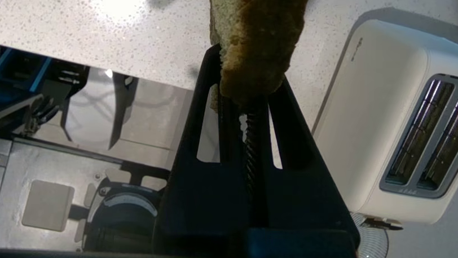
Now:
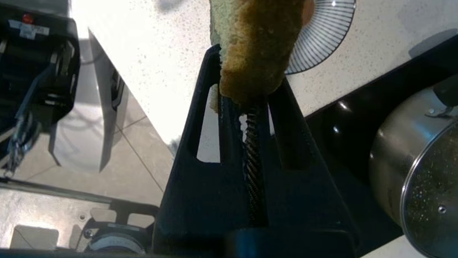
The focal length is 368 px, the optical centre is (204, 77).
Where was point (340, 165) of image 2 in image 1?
hidden
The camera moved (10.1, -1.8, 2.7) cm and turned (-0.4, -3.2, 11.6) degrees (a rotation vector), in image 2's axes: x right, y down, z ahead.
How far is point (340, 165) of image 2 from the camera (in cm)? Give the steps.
Match in image 1: hidden, so can't triangulate
Estimated depth: about 58.9 cm
